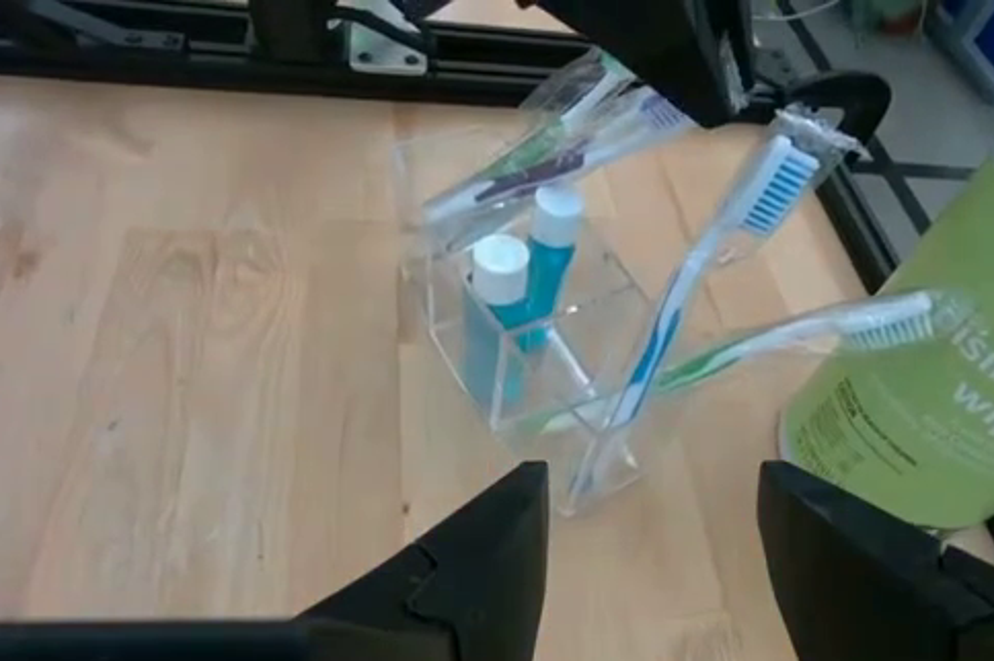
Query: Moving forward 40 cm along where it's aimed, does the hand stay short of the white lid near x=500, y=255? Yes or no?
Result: no
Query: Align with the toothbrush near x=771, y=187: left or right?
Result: Looks like right.
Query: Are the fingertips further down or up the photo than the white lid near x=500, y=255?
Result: The fingertips are further down in the photo.
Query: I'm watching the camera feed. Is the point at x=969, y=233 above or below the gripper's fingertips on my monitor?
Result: The point at x=969, y=233 appears above the gripper's fingertips in the camera image.
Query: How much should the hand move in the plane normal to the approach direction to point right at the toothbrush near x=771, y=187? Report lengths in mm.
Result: Move 42 mm right and 39 mm up.
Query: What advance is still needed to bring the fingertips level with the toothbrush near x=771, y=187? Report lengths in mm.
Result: Around 103 mm to go.
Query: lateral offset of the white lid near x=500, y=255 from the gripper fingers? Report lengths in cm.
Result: Roughly 4.7 cm left.
